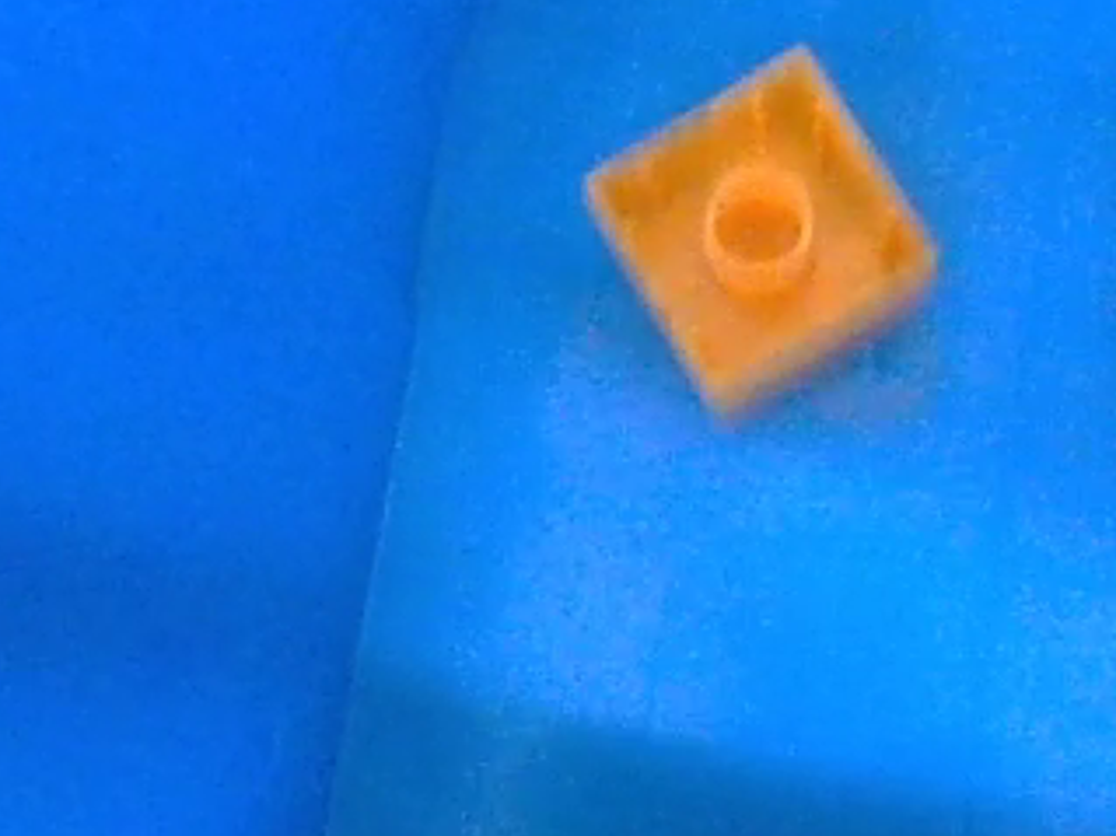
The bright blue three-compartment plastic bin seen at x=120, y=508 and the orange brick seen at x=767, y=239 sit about 8.7 cm from each other.
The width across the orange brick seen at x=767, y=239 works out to 3.2 cm.
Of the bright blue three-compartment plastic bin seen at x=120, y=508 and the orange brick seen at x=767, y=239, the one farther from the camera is the orange brick.
